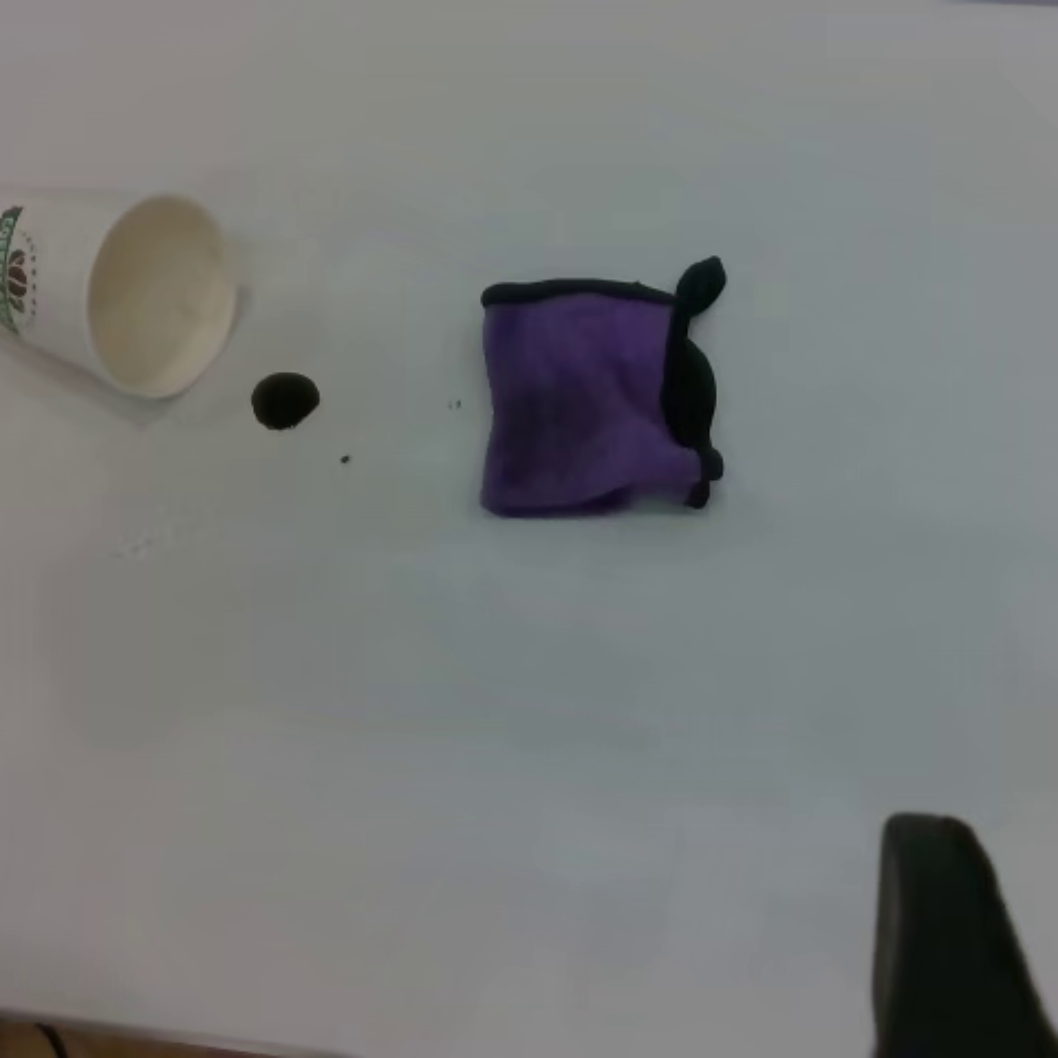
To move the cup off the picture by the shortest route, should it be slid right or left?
Left.
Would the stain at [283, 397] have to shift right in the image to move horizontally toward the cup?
No.
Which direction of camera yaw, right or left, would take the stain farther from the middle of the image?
Right.
